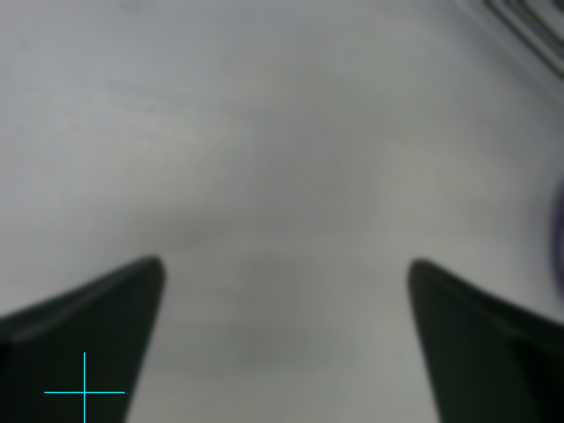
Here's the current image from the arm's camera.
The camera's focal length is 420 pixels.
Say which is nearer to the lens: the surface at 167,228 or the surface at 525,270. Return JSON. {"value": "surface at 167,228"}
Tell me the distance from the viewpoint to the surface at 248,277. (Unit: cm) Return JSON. {"value_cm": 27.8}
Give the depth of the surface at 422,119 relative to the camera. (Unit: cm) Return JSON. {"value_cm": 30.7}
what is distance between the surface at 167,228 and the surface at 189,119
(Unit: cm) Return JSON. {"value_cm": 6.9}
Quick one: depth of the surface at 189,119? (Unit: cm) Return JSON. {"value_cm": 26.2}
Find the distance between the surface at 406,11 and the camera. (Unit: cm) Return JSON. {"value_cm": 29.8}
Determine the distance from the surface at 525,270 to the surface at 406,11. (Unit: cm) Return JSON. {"value_cm": 23.2}
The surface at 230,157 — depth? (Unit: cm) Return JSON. {"value_cm": 27.0}
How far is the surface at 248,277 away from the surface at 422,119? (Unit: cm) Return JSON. {"value_cm": 17.2}
